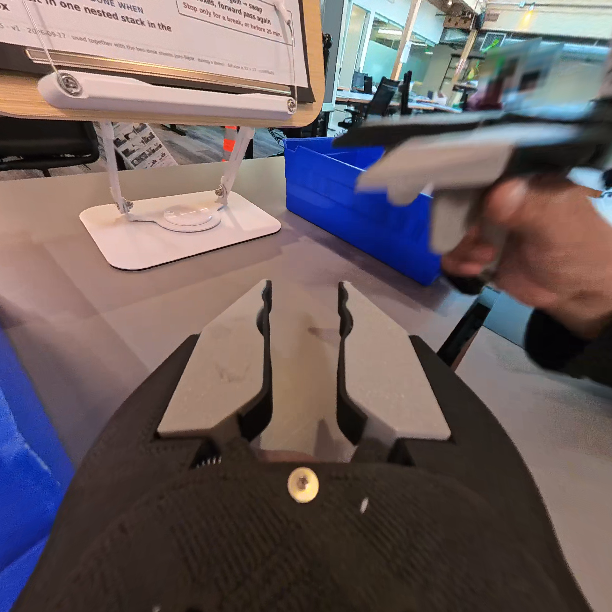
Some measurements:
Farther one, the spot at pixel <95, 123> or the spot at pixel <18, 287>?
spot at pixel <95, 123>
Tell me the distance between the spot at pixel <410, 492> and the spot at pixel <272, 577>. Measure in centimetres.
2.7
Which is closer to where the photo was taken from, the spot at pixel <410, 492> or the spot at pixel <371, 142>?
spot at pixel <410, 492>
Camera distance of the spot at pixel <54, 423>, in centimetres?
15.9
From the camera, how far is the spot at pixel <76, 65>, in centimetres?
17.9
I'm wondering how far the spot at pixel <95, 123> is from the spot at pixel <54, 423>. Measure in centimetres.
404.6
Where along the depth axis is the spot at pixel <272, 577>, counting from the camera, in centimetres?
3.9
